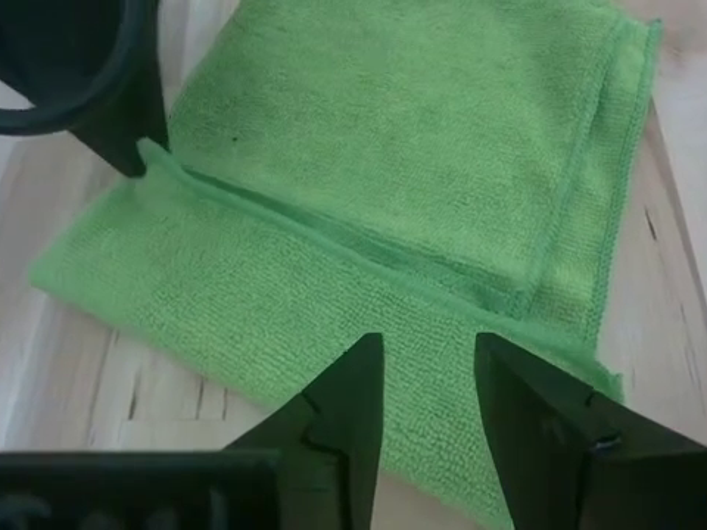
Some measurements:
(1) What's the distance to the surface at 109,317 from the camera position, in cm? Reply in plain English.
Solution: Along the camera's viewing axis, the surface at 109,317 is 19.8 cm out.
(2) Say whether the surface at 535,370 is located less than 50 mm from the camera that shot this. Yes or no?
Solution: no
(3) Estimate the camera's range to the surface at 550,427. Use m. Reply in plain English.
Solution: The estimated depth of the surface at 550,427 from the camera is 0.068 m.
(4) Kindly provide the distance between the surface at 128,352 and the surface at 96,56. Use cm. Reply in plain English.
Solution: Going straight from the surface at 128,352 to the surface at 96,56 covers 11.0 cm.
